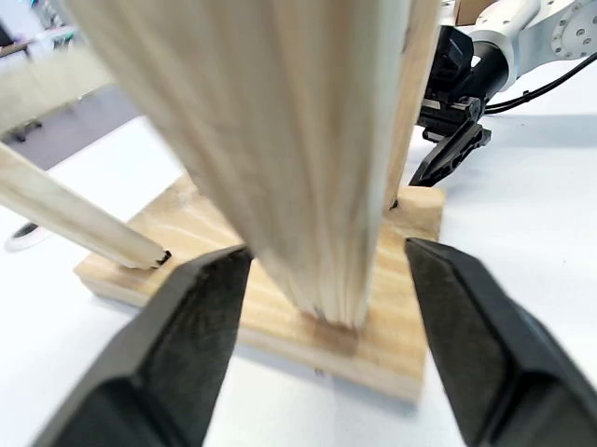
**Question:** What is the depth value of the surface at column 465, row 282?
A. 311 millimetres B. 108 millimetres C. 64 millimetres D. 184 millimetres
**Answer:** C

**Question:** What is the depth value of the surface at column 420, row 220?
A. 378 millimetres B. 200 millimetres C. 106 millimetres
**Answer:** B

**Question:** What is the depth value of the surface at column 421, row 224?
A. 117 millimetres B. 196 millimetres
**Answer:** B

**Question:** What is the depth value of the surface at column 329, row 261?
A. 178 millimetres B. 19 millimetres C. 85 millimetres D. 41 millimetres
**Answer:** C

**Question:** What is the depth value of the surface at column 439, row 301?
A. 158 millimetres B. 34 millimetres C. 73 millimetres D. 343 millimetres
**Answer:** C

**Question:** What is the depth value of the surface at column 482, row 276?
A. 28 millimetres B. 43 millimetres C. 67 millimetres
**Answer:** C

